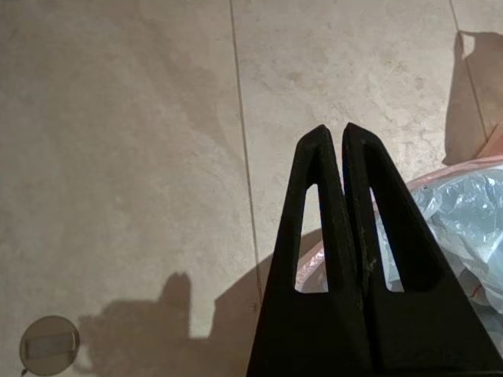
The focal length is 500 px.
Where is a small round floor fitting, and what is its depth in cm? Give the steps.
Pixel: (49, 345)
Edges: (19, 350), (80, 342)
Size in the image = √((80 − 19)² + (350 − 342)²) = 62 px
Real size ≈ 6.2 cm
Depth = focal length × real size ÷ size in the image = 500 × 6.2 ÷ 62 = 50.0 cm
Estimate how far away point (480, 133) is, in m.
0.655
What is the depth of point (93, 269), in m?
0.554
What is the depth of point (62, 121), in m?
0.609
